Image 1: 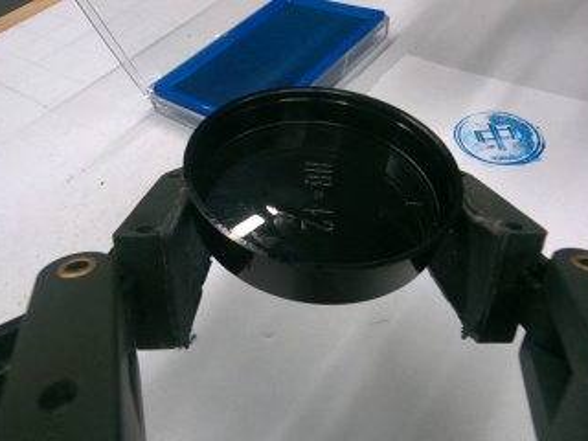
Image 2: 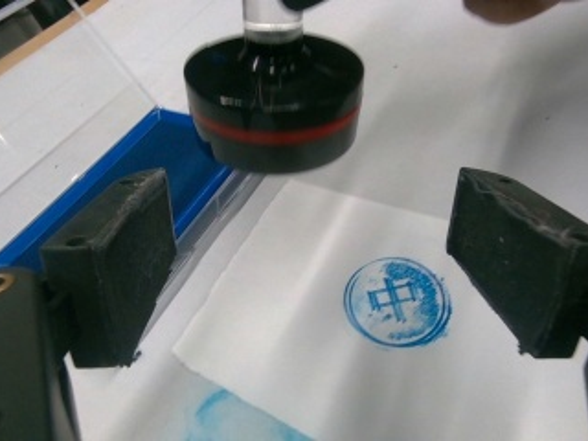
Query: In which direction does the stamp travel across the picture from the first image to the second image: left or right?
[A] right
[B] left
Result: [B]
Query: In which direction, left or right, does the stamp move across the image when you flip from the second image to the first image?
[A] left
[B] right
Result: [B]
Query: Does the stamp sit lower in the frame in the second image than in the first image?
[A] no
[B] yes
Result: [B]
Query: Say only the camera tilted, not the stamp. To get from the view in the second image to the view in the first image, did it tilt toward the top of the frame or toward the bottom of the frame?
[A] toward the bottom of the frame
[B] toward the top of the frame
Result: [A]
